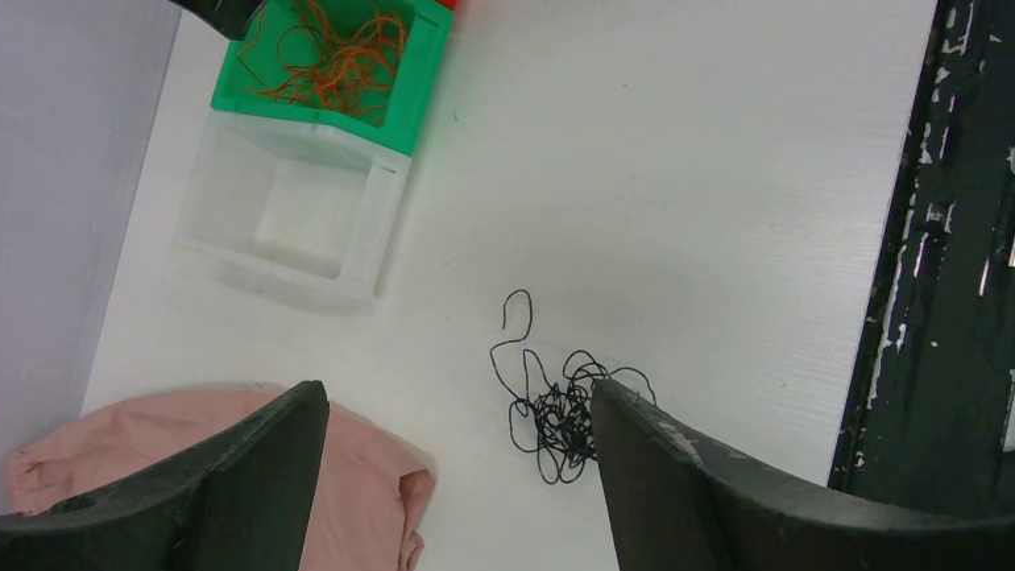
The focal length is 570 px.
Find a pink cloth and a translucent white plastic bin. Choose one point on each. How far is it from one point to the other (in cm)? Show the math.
Pink cloth: at (360, 553), depth: about 43.2 cm
Translucent white plastic bin: at (294, 185), depth: about 53.4 cm
Difference across the image: about 31.4 cm
Depth difference = 53.4 - 43.2 = 10.2 cm
Straight-line distance = sqrt(difference across the image^2 + depth difference^2) = sqrt(31.4^2 + 10.2^2) = 33.0 cm
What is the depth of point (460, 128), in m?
0.465
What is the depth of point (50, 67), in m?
0.569
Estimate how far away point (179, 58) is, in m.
0.638
